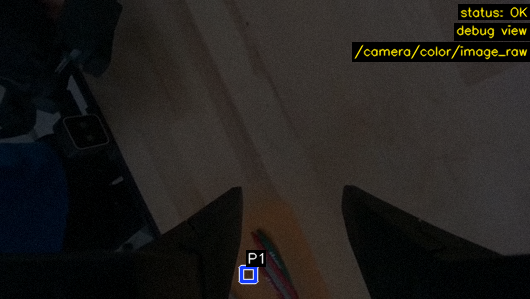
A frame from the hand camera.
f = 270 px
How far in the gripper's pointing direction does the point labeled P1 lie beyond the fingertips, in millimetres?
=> 148 mm.
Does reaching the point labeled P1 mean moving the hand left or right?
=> Left.
